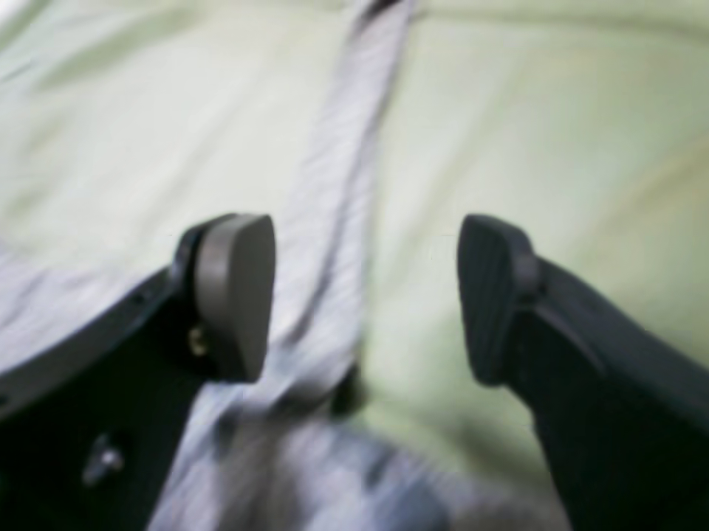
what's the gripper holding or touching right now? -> Nothing clearly held
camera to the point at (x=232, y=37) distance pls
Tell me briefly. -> Looks like 31.7 centimeters.
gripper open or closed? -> The gripper is open, with a clear gap between its two fingers.
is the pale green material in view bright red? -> No, it's a pale yellowish green.
